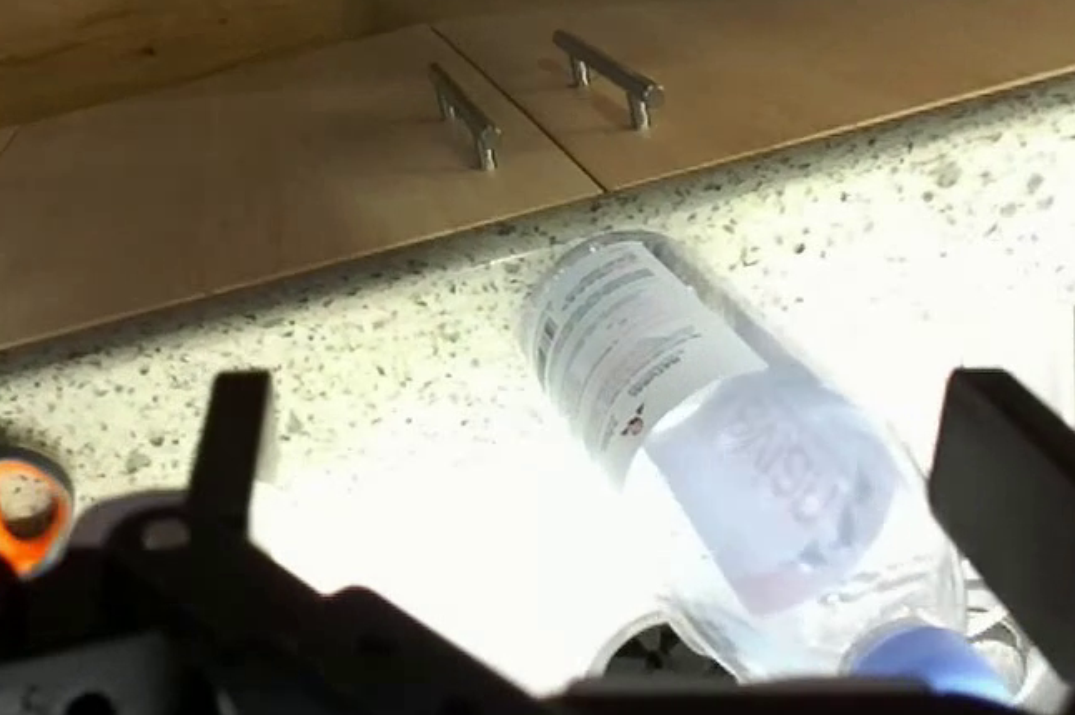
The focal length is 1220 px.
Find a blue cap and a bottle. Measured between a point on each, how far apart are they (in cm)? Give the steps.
Blue cap: pixel (921, 652), depth ≈ 26.0 cm
Bottle: pixel (766, 478), depth ≈ 32.0 cm
Offset across the image ≈ 3.2 cm
Depth offset = 32.0 − 26.0 = 6.0 cm
Distance = √(offset across the image² + depth offset²) = √(3.2² + 6.0²) = 6.8 cm
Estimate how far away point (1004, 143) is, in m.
0.487
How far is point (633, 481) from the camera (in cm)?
34.7
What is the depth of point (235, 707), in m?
0.096
